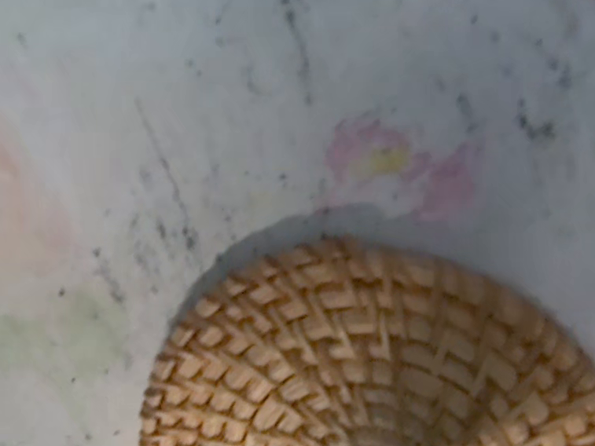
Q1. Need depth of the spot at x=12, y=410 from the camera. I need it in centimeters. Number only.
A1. 13.9

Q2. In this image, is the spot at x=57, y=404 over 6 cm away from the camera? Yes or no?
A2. yes

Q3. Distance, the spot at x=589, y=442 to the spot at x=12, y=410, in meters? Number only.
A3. 0.138

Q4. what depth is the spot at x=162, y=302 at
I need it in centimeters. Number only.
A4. 11.7

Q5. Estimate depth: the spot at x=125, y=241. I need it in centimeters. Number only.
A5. 11.6

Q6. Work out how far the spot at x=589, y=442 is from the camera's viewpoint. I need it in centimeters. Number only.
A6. 9.2

